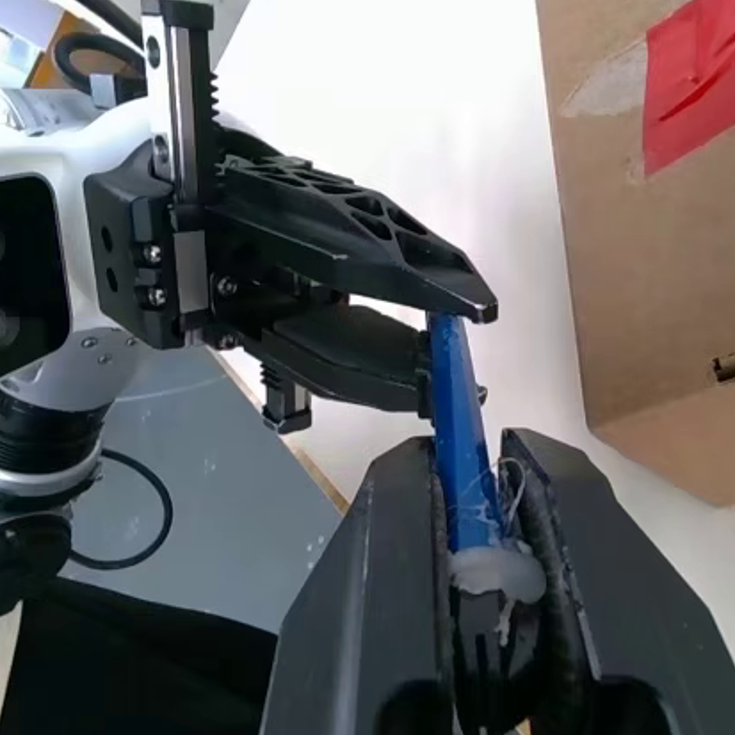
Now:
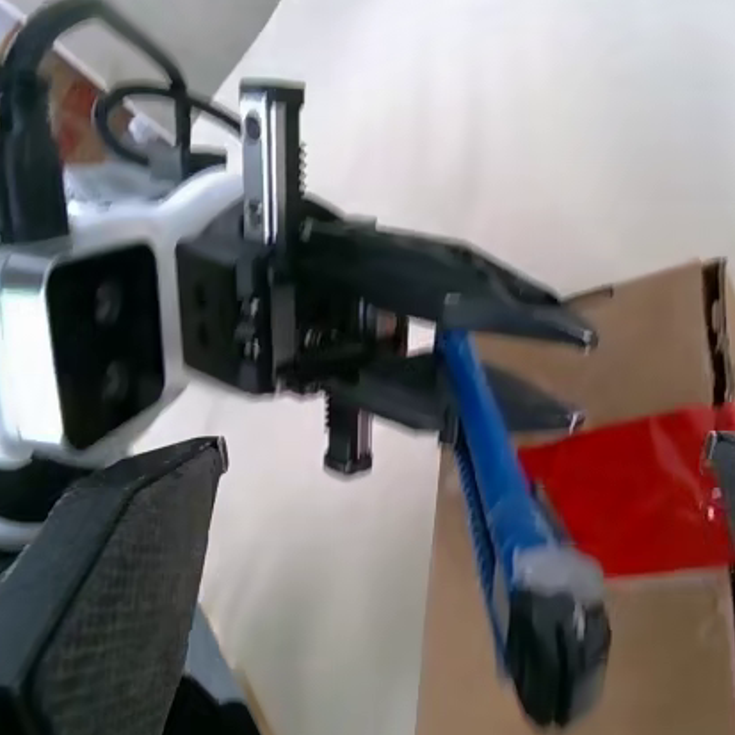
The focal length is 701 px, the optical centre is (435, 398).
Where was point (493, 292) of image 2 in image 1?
moved
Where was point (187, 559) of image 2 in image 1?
on the gripper
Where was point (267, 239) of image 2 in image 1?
moved
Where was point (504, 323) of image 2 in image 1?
moved
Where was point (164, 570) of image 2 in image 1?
on the gripper
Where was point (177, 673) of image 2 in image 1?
on the gripper
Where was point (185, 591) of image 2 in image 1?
on the gripper
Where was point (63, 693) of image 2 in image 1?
on the gripper
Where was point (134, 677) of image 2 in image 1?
on the gripper
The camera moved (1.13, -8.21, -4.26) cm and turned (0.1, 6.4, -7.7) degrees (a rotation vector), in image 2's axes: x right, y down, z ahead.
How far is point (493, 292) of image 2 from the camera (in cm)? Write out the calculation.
In image 1: it moved, so can't triangulate
Estimated depth ≈ 15.6 cm
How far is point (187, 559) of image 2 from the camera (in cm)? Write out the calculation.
In image 1: it moves with the camera, so can't triangulate
Estimated depth ≈ 8.7 cm
